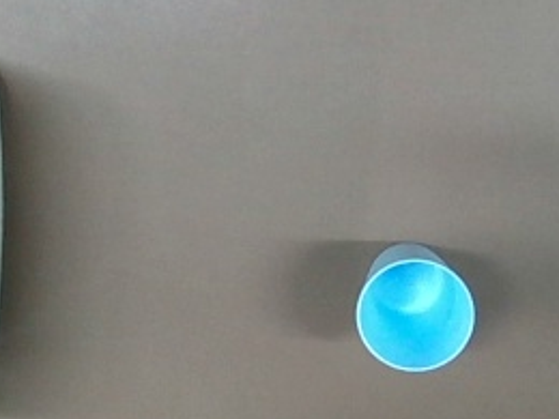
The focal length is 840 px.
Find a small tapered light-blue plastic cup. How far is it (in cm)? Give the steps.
Pixel: (416, 310)
Endpoints: (371, 352), (452, 271)
Apparent span = √((452 − 371)² + (352 − 271)²) = 115 px
Real span ≈ 8.3 cm
Depth = focal length × real span / apparent span = 840 × 8.3 / 115 = 60.6 cm
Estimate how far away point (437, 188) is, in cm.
61.6
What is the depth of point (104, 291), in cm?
64.0
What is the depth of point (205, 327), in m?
0.642
